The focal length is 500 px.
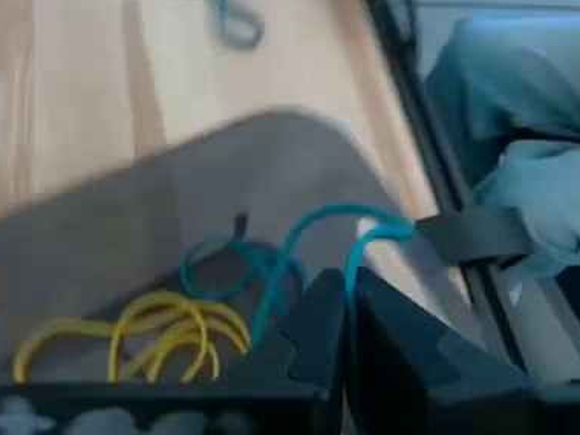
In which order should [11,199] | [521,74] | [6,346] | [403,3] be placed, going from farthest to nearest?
[521,74], [403,3], [11,199], [6,346]

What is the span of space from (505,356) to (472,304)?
0.027m

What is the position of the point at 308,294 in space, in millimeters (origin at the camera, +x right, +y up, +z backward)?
(3, -14, -90)

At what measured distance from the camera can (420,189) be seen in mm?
260

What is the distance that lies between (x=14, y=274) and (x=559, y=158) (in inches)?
20.27

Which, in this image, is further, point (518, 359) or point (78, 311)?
point (518, 359)

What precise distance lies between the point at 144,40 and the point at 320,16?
0.107 m

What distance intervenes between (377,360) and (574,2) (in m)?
1.998

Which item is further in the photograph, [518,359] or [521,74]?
[521,74]

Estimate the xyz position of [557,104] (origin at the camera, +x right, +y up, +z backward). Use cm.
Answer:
(30.4, 12.8, -54.8)

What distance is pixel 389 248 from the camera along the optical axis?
0.242 metres

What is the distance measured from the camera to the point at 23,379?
0.618 feet

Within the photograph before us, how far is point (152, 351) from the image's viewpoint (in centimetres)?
20.1

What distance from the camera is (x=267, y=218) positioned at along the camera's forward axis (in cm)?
23.4

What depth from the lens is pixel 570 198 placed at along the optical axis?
49.5 cm

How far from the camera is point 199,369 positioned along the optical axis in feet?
0.656

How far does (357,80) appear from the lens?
0.285 m

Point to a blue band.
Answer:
(291, 242)
